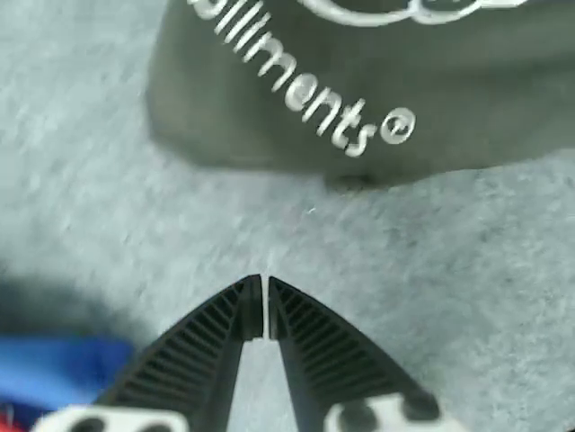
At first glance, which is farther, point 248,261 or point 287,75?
point 248,261

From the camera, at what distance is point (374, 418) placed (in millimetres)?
73

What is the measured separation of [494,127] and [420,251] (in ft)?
0.236

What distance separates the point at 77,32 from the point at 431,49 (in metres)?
0.175

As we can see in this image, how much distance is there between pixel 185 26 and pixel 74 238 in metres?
0.127

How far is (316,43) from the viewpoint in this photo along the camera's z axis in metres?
0.197

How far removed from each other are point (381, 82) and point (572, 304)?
0.156 m

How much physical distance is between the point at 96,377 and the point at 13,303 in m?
0.077

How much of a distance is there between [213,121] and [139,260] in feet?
0.286

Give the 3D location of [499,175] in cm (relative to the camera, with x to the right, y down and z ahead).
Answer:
(10.7, -2.1, 20.6)

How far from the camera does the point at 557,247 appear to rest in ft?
0.695

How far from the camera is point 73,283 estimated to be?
0.230 metres

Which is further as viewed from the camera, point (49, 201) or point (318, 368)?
point (49, 201)

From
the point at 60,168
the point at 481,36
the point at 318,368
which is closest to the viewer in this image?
the point at 318,368

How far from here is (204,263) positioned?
0.736 feet

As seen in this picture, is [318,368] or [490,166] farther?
[490,166]

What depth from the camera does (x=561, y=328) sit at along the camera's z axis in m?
0.220

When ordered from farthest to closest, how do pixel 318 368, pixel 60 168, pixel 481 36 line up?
1. pixel 60 168
2. pixel 481 36
3. pixel 318 368

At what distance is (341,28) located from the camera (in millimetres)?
195

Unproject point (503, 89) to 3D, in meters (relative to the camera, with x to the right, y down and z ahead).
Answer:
(0.105, -0.062, 0.198)

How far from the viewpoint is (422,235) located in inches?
8.43

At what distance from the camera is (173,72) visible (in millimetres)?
205

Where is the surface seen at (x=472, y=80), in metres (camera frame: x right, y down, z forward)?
(0.090, -0.066, 0.198)
